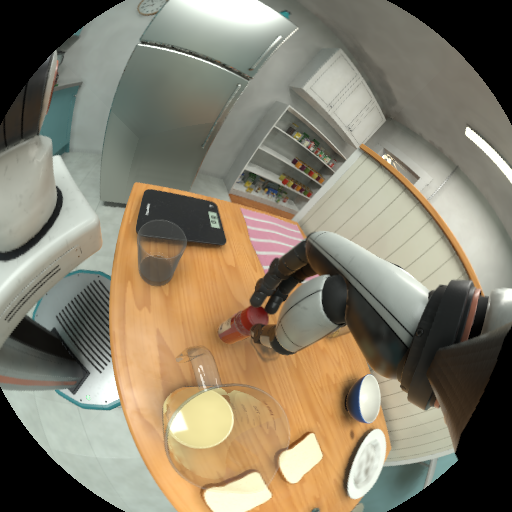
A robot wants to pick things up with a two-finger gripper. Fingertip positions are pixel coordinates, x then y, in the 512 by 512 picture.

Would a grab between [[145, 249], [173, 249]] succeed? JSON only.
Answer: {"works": false, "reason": "too_narrow"}

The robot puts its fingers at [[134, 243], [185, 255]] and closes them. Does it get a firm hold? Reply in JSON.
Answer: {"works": true}

